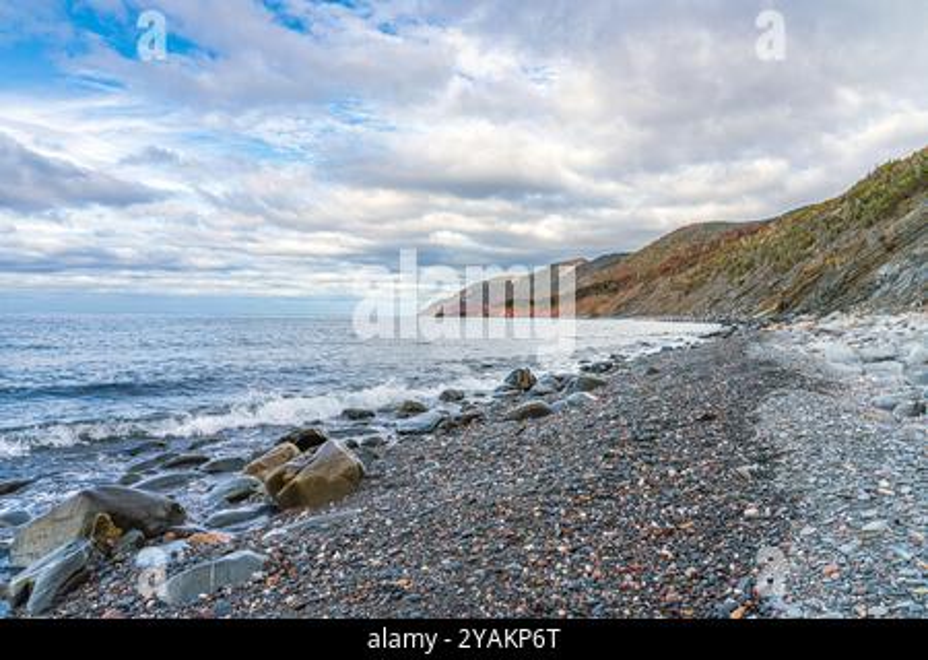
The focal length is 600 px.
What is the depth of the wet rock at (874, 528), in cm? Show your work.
Opposite edges: (860, 532), (888, 525)
Real size: about 23.9 cm
Size in the image = sqrt((888 - 860)^2 + (532 - 525)^2) = 29 px
Distance = focal length * real size / size in the image = 600 * 23.9 / 29 = 494.5 cm
